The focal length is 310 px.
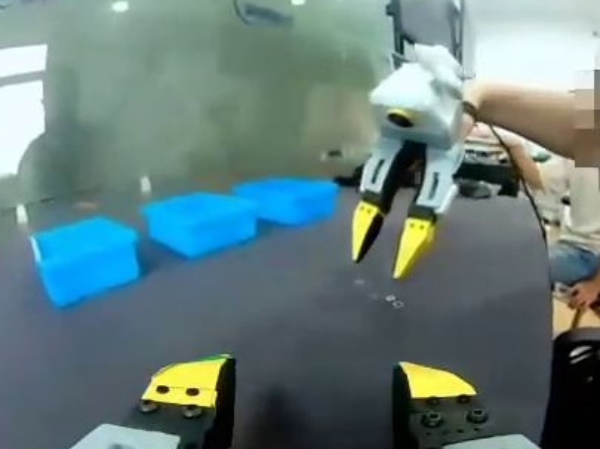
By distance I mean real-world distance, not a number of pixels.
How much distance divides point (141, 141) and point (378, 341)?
619 millimetres

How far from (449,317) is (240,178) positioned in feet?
2.29

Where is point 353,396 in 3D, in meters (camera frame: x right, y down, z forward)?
(0.029, 0.095, 0.154)

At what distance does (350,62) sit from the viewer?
43.54 inches

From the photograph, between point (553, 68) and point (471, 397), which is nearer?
point (471, 397)

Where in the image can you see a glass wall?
[160,65]

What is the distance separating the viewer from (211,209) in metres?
0.50

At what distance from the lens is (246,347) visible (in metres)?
0.20

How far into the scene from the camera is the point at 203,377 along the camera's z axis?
3.41 inches

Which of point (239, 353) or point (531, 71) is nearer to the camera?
point (239, 353)

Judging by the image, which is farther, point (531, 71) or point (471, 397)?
point (531, 71)

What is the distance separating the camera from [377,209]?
0.29 m

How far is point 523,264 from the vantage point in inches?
11.75

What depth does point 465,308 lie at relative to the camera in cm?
22.9

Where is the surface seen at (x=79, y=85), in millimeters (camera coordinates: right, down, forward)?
(-438, -274, 461)

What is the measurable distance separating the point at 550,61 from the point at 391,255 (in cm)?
292.6

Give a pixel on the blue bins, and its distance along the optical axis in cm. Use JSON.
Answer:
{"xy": [197, 223], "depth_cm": 36.7}

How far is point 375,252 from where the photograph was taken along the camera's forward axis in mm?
367

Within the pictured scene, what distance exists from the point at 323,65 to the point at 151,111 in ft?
2.10
